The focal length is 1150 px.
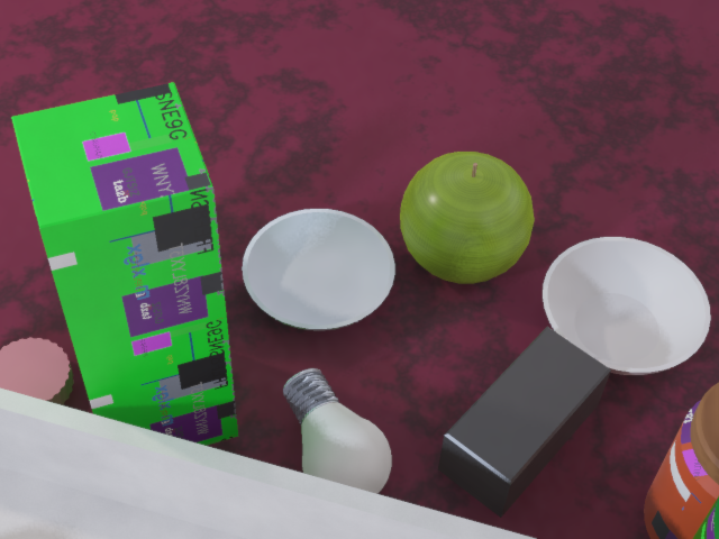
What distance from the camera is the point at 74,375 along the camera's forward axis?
0.686 metres

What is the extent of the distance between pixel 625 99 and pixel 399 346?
281 millimetres

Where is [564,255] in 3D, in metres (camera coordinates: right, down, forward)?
(0.127, -0.009, 0.715)

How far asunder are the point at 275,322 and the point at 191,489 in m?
0.148

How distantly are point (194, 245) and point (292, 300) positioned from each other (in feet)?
0.674

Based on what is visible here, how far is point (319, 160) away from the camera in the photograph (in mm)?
799

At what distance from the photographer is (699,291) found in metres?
0.702

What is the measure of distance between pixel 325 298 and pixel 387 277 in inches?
1.62

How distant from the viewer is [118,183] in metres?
0.493

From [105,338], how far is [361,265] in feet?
0.742

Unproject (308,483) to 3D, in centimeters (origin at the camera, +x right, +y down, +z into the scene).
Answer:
(-2.5, 10.5, 56.5)

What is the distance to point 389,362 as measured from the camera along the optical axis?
699 millimetres

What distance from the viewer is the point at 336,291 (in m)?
0.725

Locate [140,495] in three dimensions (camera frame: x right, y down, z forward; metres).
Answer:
(-0.117, 0.121, 0.619)

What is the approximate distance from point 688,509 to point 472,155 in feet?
0.818

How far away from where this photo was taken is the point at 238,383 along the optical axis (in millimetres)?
686

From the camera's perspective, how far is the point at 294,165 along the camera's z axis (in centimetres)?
79.5

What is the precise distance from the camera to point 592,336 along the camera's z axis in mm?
711
